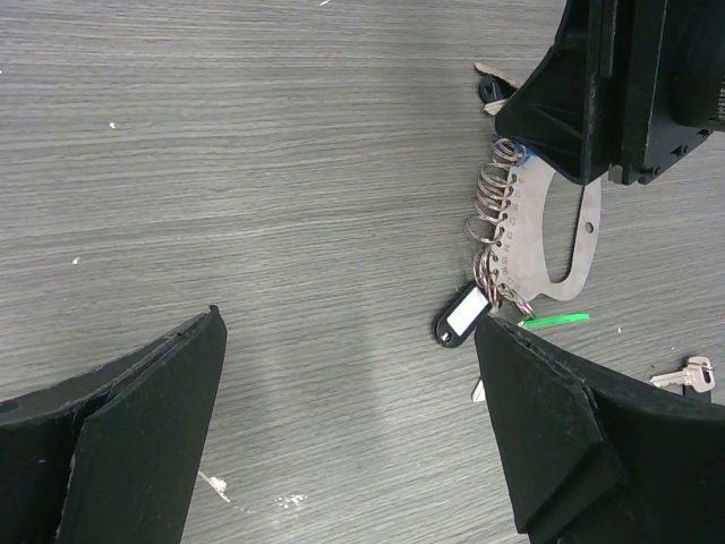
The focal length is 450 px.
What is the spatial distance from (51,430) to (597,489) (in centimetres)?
8.9

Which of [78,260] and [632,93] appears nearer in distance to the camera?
[632,93]

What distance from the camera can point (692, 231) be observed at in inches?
13.52

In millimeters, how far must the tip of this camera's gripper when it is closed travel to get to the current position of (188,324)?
52

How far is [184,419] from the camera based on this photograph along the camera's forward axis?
0.11 m

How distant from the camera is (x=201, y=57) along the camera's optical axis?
9.76 inches

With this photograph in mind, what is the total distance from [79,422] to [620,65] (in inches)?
8.07

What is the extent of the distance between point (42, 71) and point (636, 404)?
11.14 inches

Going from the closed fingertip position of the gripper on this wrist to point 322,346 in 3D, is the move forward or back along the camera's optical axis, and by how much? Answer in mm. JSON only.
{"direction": "forward", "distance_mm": 89}

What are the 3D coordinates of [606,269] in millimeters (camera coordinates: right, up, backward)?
(170, 4, -309)

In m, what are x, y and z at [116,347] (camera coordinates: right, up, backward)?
(-0.117, -0.034, -0.208)

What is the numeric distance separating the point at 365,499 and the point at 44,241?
20.2 cm

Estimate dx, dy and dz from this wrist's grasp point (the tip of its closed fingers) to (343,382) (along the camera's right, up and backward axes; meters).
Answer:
(-0.007, -0.040, -0.089)

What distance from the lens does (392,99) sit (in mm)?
281

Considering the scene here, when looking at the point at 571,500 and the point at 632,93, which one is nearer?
the point at 571,500

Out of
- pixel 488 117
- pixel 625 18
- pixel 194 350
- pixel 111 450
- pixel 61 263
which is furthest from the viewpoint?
pixel 488 117

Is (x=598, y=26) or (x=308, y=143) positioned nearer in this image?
(x=598, y=26)

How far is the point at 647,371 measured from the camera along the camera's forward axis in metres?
0.30

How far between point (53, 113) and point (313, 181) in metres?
0.13

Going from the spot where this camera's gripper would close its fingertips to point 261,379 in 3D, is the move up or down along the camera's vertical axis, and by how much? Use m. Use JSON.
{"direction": "down", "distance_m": 0.035}

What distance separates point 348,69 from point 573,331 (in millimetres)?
222

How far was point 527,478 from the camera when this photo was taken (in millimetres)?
109

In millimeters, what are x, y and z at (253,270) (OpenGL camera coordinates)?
(-58, 2, -234)

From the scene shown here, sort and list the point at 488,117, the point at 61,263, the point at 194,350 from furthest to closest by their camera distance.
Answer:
the point at 488,117
the point at 61,263
the point at 194,350

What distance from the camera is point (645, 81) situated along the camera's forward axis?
0.16 metres

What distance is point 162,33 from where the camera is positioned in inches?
9.59

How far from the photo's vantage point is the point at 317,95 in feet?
0.87
